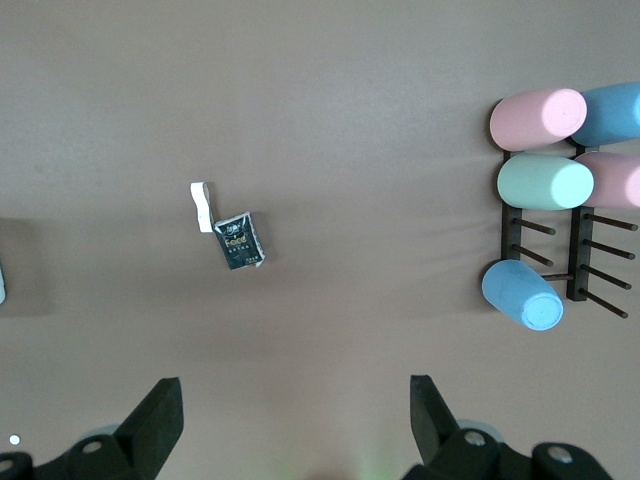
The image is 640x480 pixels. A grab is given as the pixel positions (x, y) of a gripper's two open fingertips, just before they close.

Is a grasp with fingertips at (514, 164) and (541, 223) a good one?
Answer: No

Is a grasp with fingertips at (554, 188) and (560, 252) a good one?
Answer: No

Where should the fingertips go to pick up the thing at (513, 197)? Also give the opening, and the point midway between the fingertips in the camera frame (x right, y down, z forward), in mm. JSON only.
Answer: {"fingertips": [[543, 150], [561, 217]], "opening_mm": 88, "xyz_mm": [285, -71, 476]}

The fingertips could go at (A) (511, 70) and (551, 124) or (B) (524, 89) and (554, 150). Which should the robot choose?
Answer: B

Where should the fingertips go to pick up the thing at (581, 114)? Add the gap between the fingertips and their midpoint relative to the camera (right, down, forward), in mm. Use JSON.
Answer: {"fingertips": [[525, 88], [567, 143]], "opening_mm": 86, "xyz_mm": [271, -152, 465]}

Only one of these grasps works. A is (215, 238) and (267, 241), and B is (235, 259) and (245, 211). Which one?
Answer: A

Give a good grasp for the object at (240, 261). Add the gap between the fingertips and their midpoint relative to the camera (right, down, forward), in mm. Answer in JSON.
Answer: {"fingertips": [[218, 246], [265, 233]], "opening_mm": 74, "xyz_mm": [-120, -3, 579]}

